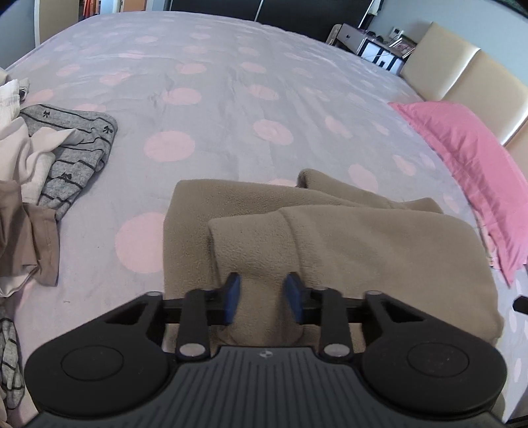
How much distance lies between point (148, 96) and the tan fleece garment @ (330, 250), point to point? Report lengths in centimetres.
41.0cm
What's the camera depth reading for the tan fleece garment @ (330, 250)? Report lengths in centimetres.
20.3cm
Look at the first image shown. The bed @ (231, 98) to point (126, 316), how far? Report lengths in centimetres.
45.8cm
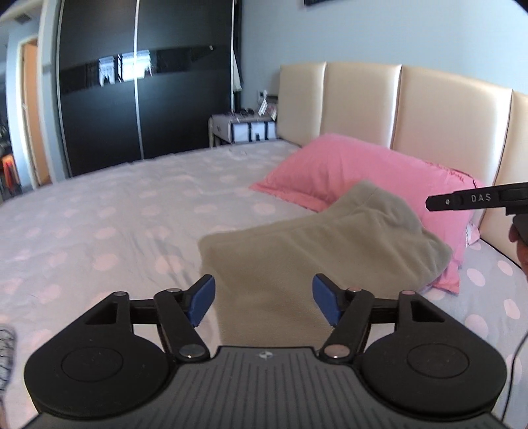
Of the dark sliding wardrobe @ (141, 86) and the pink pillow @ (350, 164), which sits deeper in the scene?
The dark sliding wardrobe
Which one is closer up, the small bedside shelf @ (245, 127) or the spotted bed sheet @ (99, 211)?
The spotted bed sheet
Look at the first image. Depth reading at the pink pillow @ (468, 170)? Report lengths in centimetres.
58.3cm
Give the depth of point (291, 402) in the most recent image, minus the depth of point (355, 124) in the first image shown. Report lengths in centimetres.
-50.1cm
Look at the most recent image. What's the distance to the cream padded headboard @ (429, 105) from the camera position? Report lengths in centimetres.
68.8cm
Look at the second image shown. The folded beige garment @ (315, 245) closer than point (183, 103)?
Yes
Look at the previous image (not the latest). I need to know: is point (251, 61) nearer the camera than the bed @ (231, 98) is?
No
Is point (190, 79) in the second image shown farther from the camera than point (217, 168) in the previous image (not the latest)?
Yes
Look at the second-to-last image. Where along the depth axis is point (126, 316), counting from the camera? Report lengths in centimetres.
7.7cm
